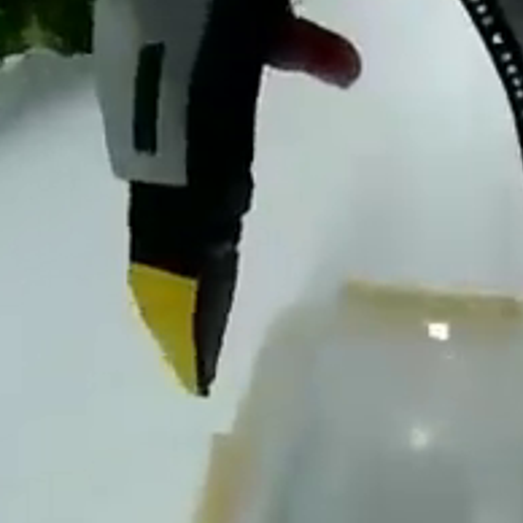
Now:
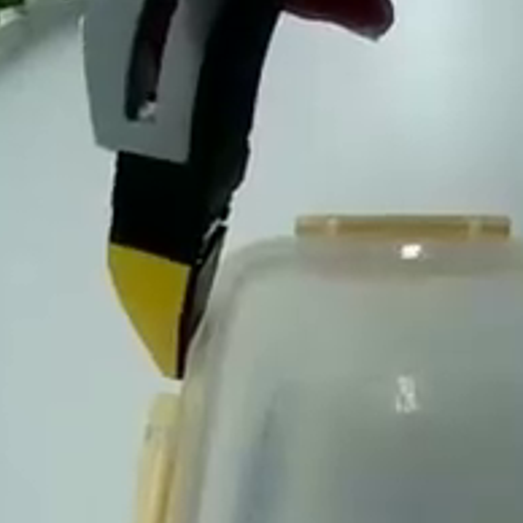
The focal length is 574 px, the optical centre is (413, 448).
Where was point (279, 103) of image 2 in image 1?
[269, 286]
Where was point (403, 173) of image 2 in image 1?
[401, 436]
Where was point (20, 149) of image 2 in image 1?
out of view
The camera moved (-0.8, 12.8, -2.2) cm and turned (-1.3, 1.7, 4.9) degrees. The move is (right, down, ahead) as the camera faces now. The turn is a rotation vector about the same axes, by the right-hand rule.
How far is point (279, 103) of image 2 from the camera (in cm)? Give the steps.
In image 1: (269, 286)
Lens distortion: too large to triangulate
Depth by eye ≈ 29.8 cm
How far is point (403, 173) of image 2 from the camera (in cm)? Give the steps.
In image 1: (401, 436)
Lens distortion: too large to triangulate
Depth by eye ≈ 26.5 cm
